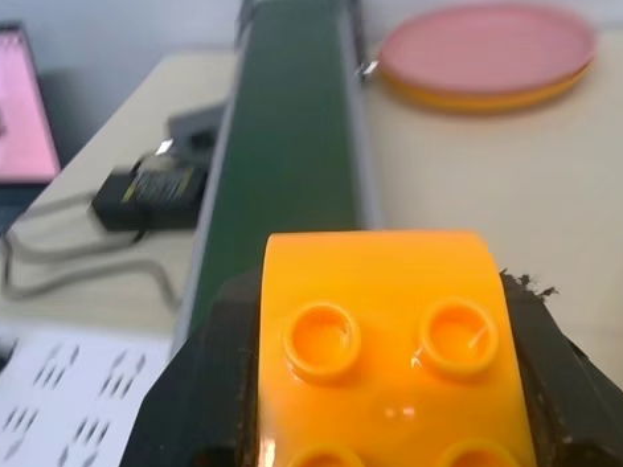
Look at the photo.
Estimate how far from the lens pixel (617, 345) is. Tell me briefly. Relative to the camera, pixel (617, 345) sits at a depth of 266 mm.
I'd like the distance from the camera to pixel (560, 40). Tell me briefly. The distance from the camera to pixel (560, 40) is 500 mm.
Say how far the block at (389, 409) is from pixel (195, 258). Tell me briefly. The real-world distance between the block at (389, 409) and pixel (195, 258) is approximately 223 mm.
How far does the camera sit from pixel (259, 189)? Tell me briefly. Relative to the camera, pixel (259, 189) sits at a depth of 313 mm.
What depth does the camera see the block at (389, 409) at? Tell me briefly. The block at (389, 409) is at a depth of 65 mm.
